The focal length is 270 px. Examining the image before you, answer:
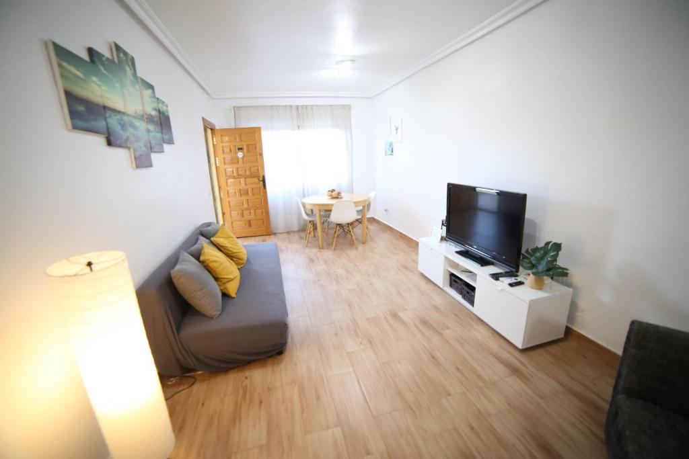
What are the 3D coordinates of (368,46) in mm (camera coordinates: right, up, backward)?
(279, 2142, -3191)

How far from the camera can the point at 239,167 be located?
512 cm

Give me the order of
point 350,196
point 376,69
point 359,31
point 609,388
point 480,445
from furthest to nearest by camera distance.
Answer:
point 350,196 → point 376,69 → point 359,31 → point 609,388 → point 480,445

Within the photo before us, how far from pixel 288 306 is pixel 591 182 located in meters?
2.77

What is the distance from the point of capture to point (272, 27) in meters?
2.66

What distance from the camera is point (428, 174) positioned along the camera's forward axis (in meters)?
3.99

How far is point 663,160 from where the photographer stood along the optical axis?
1.63 m

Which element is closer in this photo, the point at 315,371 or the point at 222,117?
the point at 315,371

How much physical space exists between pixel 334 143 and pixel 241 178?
1972mm

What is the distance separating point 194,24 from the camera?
2.51 m

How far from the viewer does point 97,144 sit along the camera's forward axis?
1.56m

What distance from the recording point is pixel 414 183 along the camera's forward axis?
14.5ft

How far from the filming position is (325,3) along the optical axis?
2256 millimetres

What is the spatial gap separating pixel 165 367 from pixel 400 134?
14.5 ft

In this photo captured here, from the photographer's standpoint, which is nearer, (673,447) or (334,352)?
(673,447)

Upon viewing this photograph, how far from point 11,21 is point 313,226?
170 inches

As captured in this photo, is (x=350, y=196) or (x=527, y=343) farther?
(x=350, y=196)

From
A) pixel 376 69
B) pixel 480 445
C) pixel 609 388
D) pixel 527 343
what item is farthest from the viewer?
pixel 376 69

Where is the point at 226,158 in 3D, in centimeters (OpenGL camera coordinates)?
(-218, 132, -505)

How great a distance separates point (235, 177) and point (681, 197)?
5.42 m

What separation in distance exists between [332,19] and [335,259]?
2.84 m

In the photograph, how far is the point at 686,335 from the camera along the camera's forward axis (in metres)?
1.19

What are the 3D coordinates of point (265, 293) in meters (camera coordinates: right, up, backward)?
(-0.67, -0.54, -2.33)
